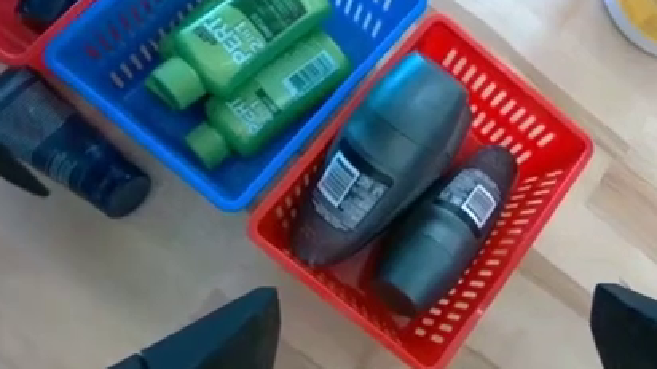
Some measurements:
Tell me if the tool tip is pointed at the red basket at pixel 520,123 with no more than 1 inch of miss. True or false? False.
